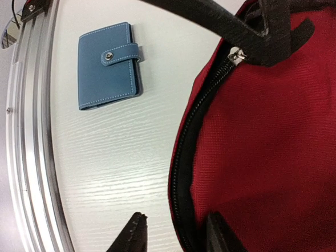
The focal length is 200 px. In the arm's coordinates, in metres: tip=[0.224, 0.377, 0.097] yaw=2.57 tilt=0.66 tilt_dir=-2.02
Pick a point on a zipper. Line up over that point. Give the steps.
Zipper: at (181, 154)
Spot straight below the gripper: (183, 218)
Offset right in the picture ~ -0.001 m
Offset up in the picture ~ 0.034 m
Picture right, in the arm's axes = (cos(yaw), sin(yaw)) = (cos(2.57), sin(2.57)) = (-0.841, 0.541)
Picture up, in the arm's axes = (-sin(yaw), cos(yaw)) = (-0.541, -0.841)
Move = offset right * picture right + offset up * picture up = -0.001 * (-0.841, 0.541) + 0.034 * (-0.541, -0.841) = (-0.018, -0.029) m
Goal = tip + move = (0.224, 0.377) + (-0.018, -0.029) = (0.206, 0.348) m
Length of the move = sqrt((-0.018)**2 + (-0.029)**2) = 0.034 m
Lined up already (within 0.02 m)? 0.034 >= 0.02, so no
